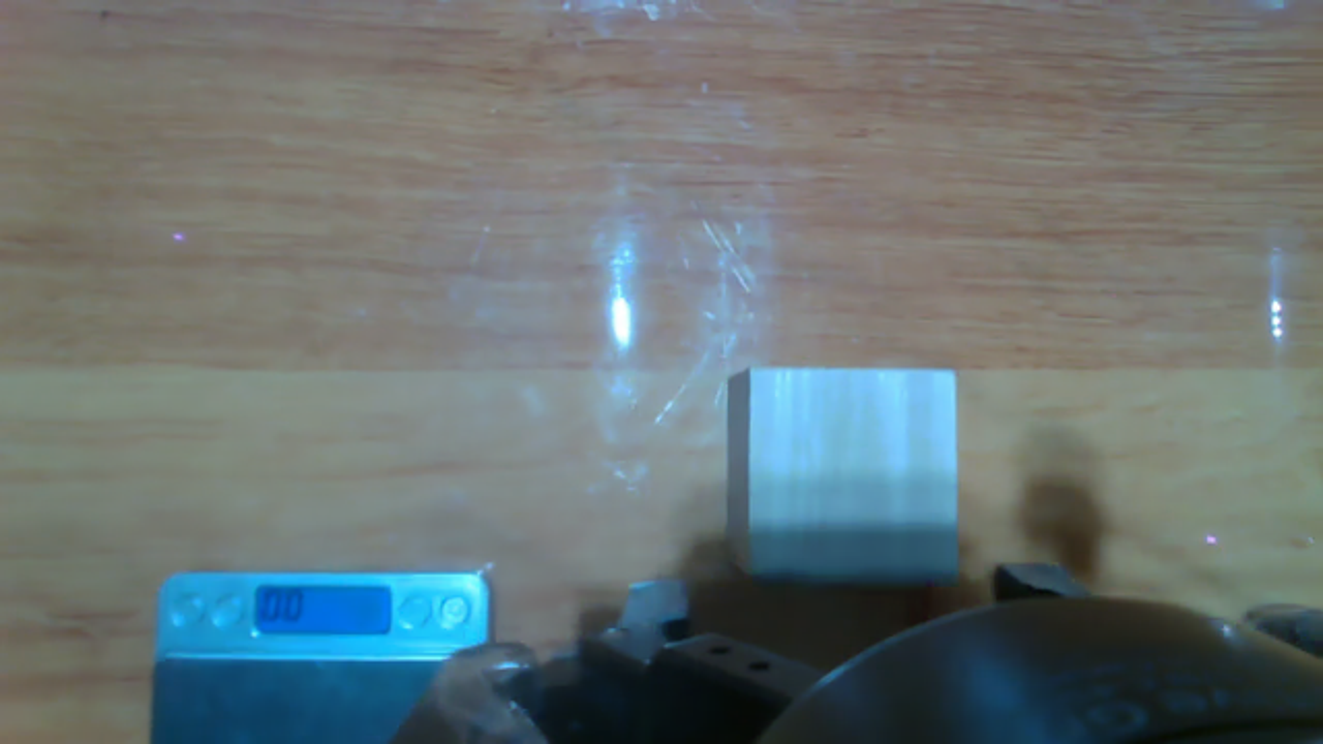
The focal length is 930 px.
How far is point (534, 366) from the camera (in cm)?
32.0
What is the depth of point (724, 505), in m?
0.32
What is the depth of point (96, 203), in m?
0.32
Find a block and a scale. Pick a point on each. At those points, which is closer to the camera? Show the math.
Block: pixel (842, 463), depth ≈ 26.3 cm
Scale: pixel (300, 654), depth ≈ 30.1 cm
Comparison: 26.3 < 30.1
Closer: block
